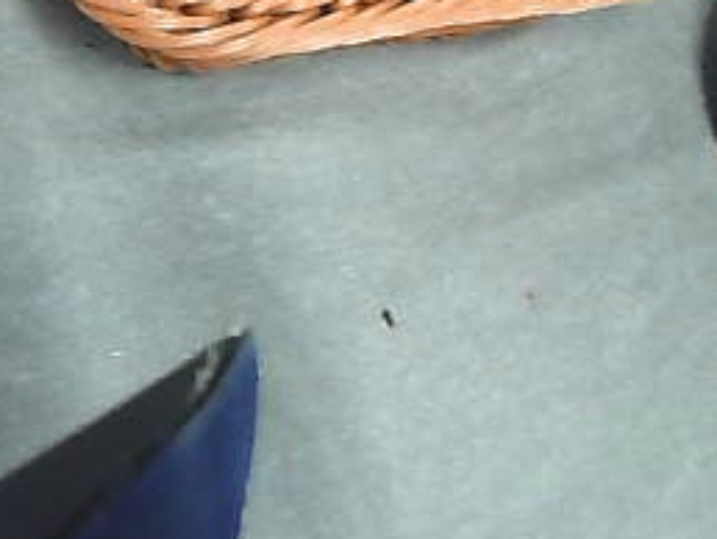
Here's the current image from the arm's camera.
Question: Which of pixel [126, 115] and pixel [635, 4] is the camera farther from? Reply in plain English.
Answer: Probably pixel [635, 4].

Question: Quick one: depth of pixel [23, 126]? Answer in centimetres. Reply in plain English.
Answer: The camera is 33.7 cm from pixel [23, 126].

Question: Find the depth of pixel [459, 293]. Answer in centimetres. Reply in plain English.
Answer: I'd estimate 35.1 cm.

Question: What's the camera depth reading for pixel [521, 140]? Answer in centimetres. Reply in plain English.
Answer: It's roughly 37.7 cm from the lens.

Question: please estimate depth for pixel [295, 115]
Answer in centimetres. Reply in plain English.
Answer: It's about 36.0 cm away.

Question: Where along the depth axis is pixel [393, 504], counting from the camera? Answer in centimetres. Reply in plain English.
Answer: Roughly 32.3 cm from the viewpoint.

